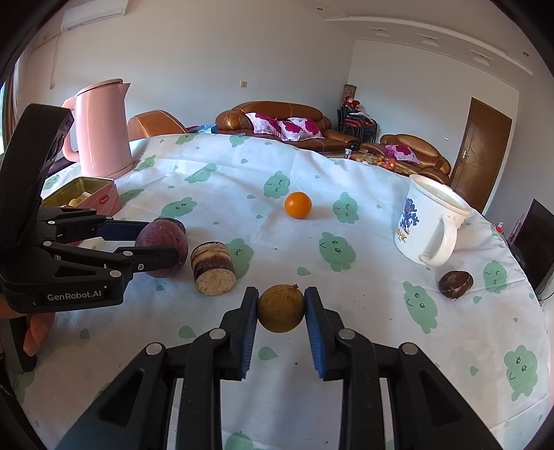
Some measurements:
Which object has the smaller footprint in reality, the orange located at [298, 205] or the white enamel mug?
The orange
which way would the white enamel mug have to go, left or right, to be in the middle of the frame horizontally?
Left
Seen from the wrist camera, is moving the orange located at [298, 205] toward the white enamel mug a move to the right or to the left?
Right
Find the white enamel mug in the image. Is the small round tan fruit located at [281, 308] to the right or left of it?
Left
